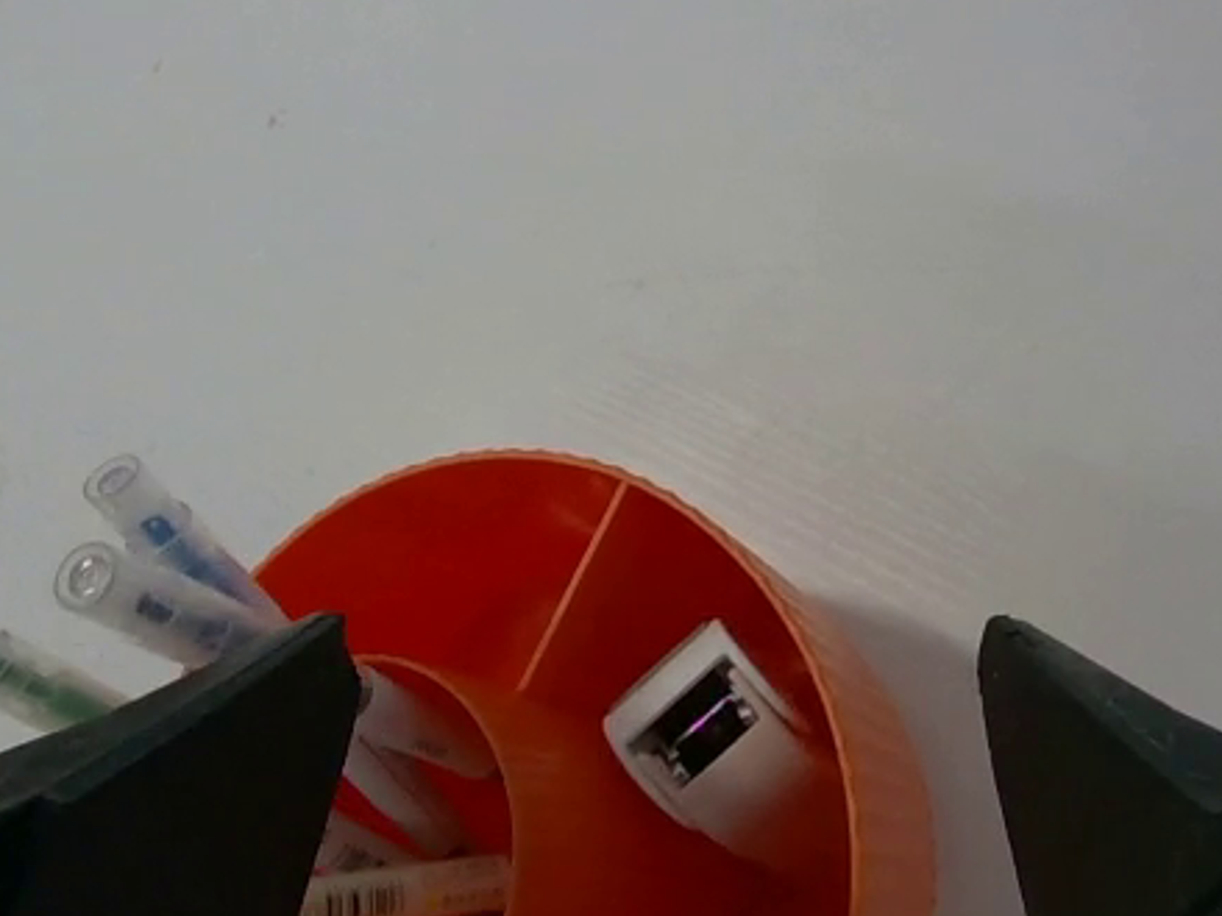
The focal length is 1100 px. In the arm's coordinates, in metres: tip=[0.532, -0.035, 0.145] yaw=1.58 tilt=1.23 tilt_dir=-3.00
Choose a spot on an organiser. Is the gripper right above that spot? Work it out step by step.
Organiser: pixel (872, 775)
Going straight down, the gripper lands at: (743, 683)
Error right in the image ≈ 0.018 m
Error up in the image ≈ -0.014 m
Image right, in the arm's axes = (cos(yaw), sin(yaw)) = (cos(1.58), sin(1.58)) = (-0.009, 1.000)
Image up, in the arm's axes = (-sin(yaw), cos(yaw)) = (-1.000, -0.009)
Move = error right × image right + error up × image up = 0.018 × (-0.009, 1.000) + (-0.014) × (-1.000, -0.009) = (0.014, 0.018) m
Goal = tip + move = (0.532, -0.035) + (0.014, 0.018) = (0.546, -0.017) m
Length of the move = √(0.014² + 0.018²) = 0.023 m
Lined up (within 0.02 m)? 0.023 ≥ 0.02, so no
